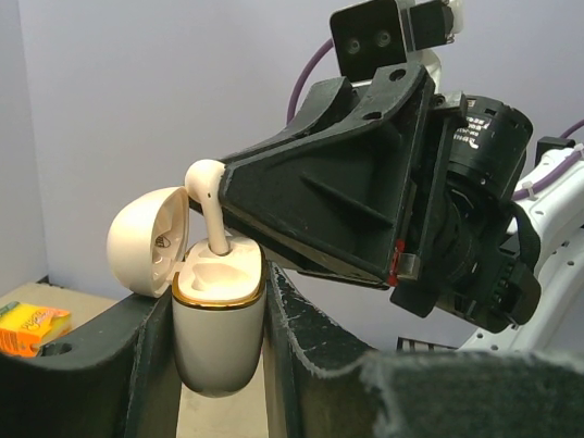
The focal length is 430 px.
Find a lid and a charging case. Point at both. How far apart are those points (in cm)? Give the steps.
Lid: pixel (148, 233), depth: about 9.8 cm
Charging case: pixel (218, 291), depth: about 10.4 cm
Offset in the image plane: about 2.1 cm
Depth offset = 10.4 - 9.8 = 0.6 cm
Distance = sqrt(offset in the image plane^2 + depth offset^2) = sqrt(2.1^2 + 0.6^2) = 2.2 cm
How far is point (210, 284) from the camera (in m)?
0.11
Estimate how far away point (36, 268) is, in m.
0.90
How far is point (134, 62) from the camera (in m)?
0.74
